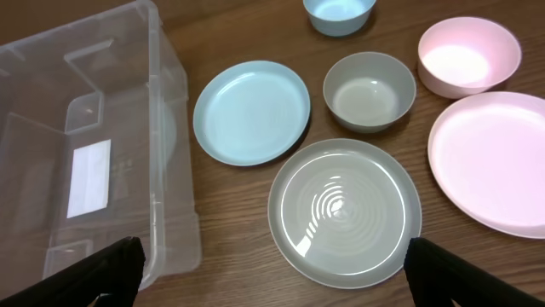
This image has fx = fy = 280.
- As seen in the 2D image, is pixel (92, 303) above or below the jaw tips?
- Pixel (92, 303) appears below the jaw tips in the 2D image.
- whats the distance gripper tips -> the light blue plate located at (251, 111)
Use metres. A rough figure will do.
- 0.37m from the fingertips.
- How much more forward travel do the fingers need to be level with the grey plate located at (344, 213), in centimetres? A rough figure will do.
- Something like 22cm.
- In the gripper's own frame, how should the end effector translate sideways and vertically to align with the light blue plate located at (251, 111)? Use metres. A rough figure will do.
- Move 0.03m to the left and 0.05m down.
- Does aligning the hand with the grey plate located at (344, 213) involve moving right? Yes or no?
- Yes
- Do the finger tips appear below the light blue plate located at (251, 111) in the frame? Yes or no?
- Yes.
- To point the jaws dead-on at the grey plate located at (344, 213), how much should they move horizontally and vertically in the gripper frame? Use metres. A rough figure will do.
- You'd move 0.09m to the right and 0.15m down.
